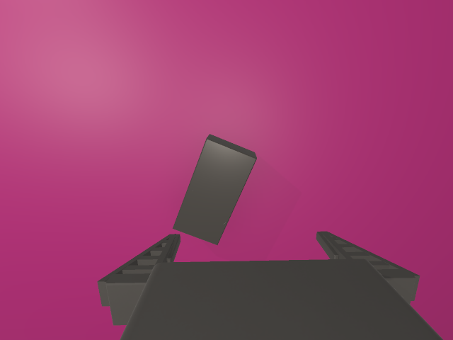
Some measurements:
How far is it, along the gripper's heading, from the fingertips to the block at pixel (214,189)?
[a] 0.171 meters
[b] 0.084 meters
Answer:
b
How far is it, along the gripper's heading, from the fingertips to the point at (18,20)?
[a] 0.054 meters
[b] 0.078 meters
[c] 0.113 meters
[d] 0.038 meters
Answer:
c
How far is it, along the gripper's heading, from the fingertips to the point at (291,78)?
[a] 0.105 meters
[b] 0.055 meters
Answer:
a
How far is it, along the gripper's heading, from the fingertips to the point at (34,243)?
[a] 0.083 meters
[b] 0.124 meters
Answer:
b
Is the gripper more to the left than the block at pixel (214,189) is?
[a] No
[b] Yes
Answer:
a
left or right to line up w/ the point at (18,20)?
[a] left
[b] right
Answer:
a
